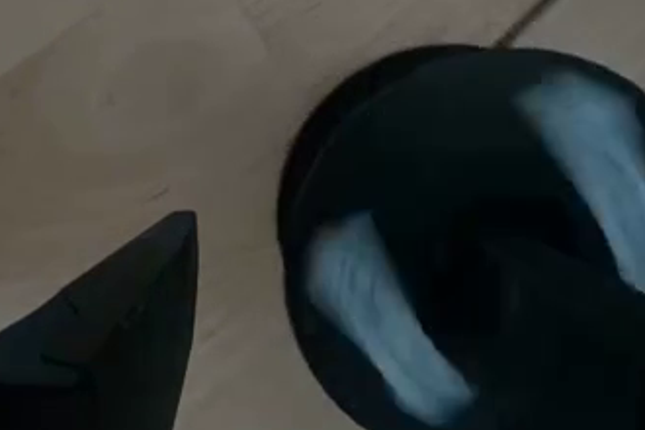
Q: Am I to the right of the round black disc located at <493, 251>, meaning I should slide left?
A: No.
